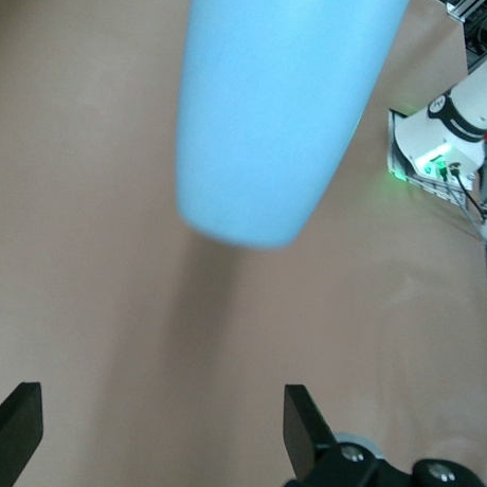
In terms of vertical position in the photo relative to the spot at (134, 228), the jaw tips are further down.
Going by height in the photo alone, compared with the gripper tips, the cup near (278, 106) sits higher.
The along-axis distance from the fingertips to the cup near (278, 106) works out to 4.7 centimetres.
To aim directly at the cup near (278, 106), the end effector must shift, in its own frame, up.
